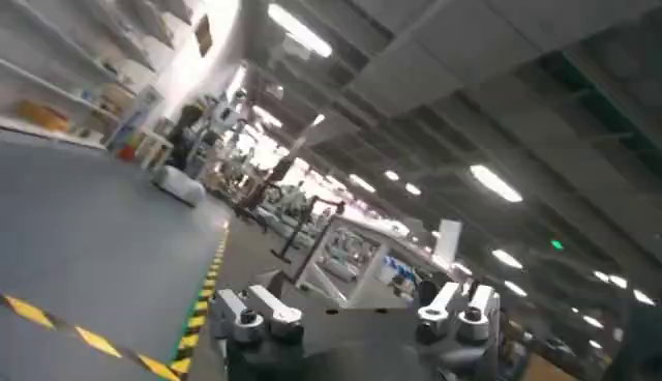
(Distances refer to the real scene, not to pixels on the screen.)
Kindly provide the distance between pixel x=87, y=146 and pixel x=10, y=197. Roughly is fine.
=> They're about 2.3 m apart.
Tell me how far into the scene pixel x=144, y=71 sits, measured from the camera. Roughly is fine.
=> Roughly 3.9 m from the viewpoint.
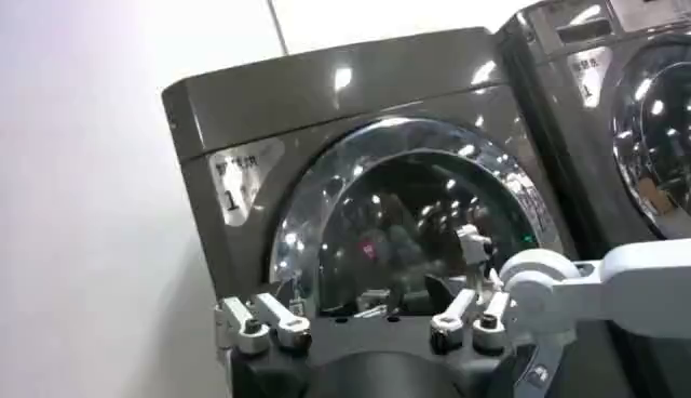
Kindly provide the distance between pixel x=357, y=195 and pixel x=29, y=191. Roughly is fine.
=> They're about 1.1 m apart.
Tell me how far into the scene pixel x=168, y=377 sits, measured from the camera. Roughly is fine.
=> Roughly 1.1 m from the viewpoint.
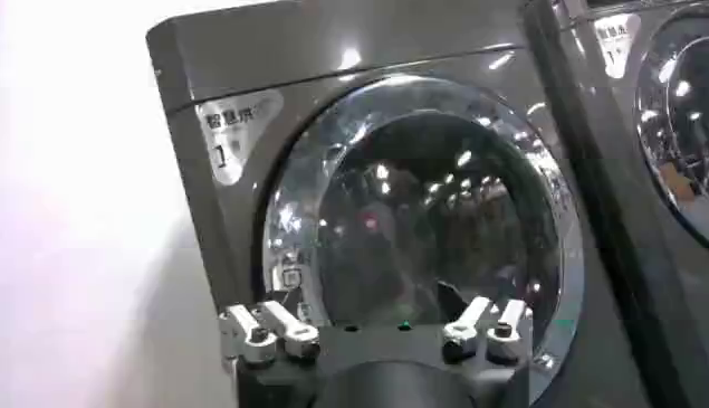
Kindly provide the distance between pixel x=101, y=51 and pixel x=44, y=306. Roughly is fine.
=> They're about 0.8 m apart.
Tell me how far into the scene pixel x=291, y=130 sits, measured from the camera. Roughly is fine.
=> Roughly 0.5 m from the viewpoint.
